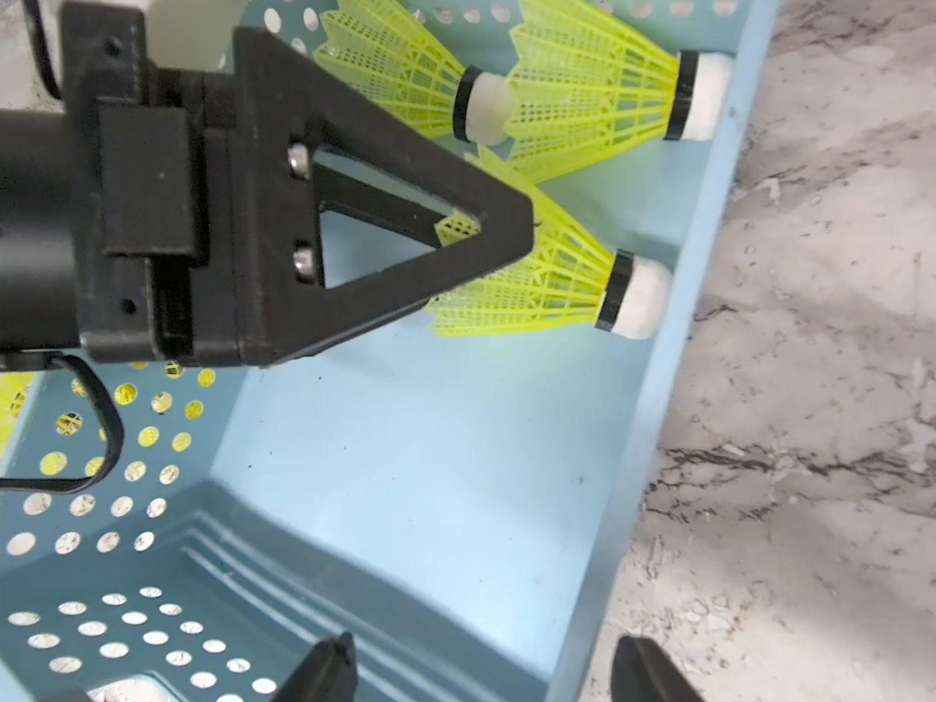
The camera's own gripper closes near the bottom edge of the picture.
how far is the eighth shuttlecock at (568,285) in front of gripper along the direction its pointing Answer: 3.9 inches
In the left-right direction, how far is the eighth shuttlecock at (568,285) from the fingers? Answer: right: 1.2 inches
